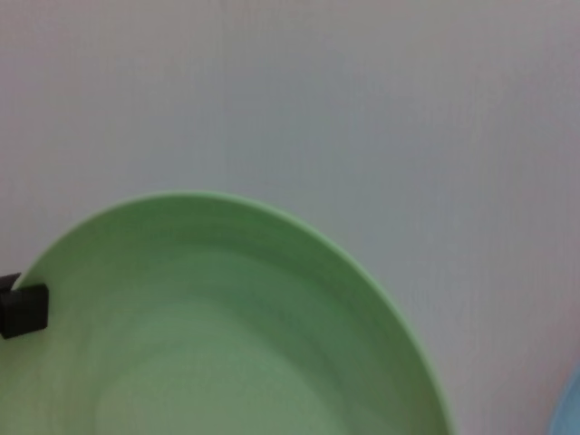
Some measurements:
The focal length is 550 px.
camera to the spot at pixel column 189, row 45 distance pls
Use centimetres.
31.1cm from the camera.
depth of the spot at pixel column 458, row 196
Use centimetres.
I'd say 27.1cm.
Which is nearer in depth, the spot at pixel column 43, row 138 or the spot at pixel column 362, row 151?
The spot at pixel column 362, row 151 is nearer.
